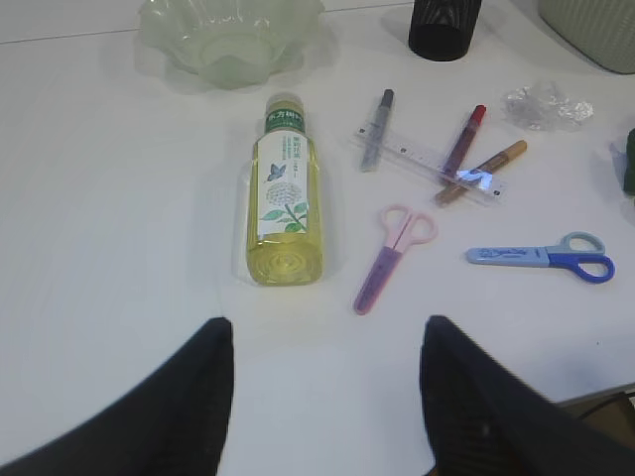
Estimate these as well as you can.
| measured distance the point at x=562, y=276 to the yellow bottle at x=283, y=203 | 24.6 centimeters |
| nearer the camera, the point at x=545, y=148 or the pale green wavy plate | The point at x=545, y=148 |
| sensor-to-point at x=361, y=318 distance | 39.2 centimeters |
